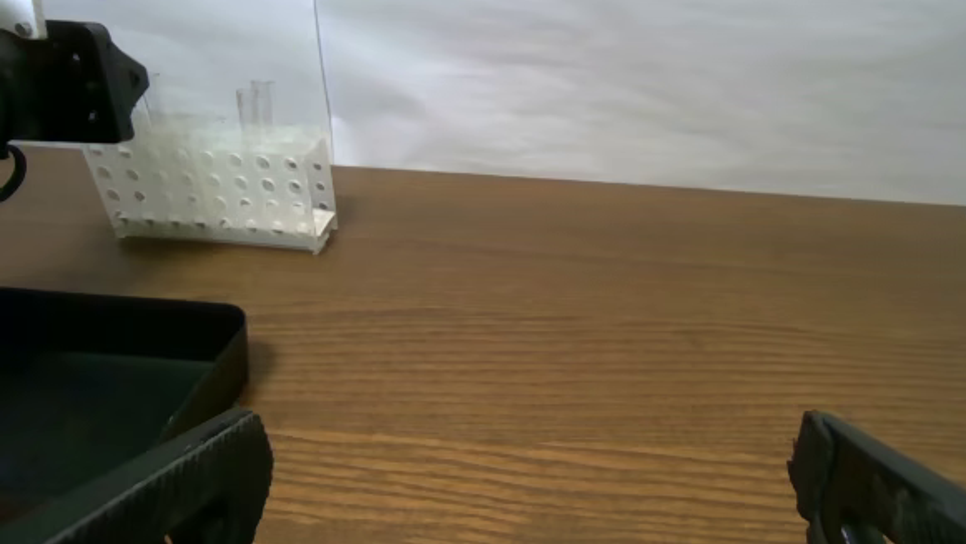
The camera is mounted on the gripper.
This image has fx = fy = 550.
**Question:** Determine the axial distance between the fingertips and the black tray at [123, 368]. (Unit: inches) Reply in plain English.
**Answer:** The axial distance from the jaws to the black tray at [123, 368] is 7 in.

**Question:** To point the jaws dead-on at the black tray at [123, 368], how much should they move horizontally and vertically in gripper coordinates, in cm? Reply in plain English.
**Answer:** The sideways and vertical offset from the gripper's axis to the black tray at [123, 368] is 26 cm to the left and 14 cm down.

